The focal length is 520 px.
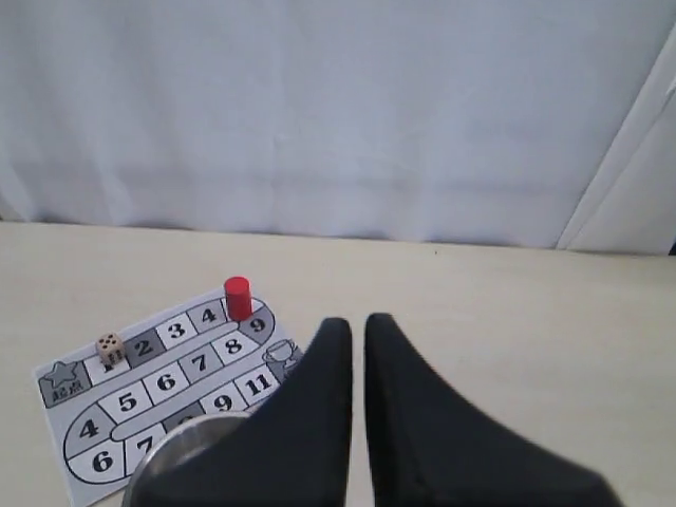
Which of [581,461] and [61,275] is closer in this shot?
[581,461]

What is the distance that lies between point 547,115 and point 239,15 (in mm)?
426

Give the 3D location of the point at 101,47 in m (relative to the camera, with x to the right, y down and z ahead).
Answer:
(-0.300, -0.237, 0.670)

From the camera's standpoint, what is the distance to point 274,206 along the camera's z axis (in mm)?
837

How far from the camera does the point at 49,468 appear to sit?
1.864 ft

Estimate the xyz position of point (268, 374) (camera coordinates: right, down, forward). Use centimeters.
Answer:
(-8.7, 18.0, 66.6)

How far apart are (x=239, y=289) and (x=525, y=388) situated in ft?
1.282

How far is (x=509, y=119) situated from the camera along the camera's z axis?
0.719 metres

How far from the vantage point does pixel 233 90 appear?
0.704 m

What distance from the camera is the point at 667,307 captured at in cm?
77.9

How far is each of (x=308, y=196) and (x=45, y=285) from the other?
0.408 metres

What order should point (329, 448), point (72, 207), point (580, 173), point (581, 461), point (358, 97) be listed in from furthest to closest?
point (72, 207), point (580, 173), point (358, 97), point (581, 461), point (329, 448)

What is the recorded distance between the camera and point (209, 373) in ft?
2.180

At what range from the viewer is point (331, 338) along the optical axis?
103 mm

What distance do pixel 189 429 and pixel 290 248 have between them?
1.147 feet

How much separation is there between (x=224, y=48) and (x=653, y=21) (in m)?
0.522

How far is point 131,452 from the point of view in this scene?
0.584 metres

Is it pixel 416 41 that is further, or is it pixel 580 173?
pixel 580 173

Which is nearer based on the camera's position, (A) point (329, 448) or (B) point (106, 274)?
(A) point (329, 448)

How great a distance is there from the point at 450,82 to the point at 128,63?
0.421 meters

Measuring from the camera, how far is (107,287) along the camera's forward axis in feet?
2.527

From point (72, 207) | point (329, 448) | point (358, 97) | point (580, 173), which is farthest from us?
point (72, 207)

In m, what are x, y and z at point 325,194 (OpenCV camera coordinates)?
(-0.018, -0.060, 0.817)
